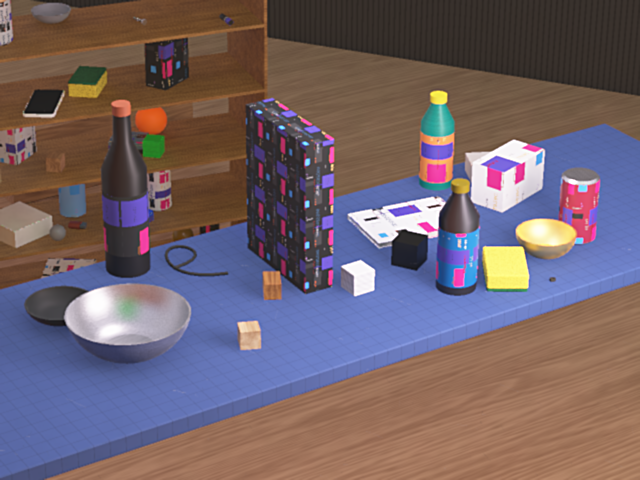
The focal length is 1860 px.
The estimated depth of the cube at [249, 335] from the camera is 2.9 m.
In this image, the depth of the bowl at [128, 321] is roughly 3.0 m.
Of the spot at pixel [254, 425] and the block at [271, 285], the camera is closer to the block at [271, 285].
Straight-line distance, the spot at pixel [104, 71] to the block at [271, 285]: 1.7 m.
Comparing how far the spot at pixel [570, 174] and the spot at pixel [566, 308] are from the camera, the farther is the spot at pixel [566, 308].
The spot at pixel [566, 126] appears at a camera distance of 5.7 m.
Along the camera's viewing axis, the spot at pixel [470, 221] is 3.0 m out.
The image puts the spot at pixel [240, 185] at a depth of 4.9 m.
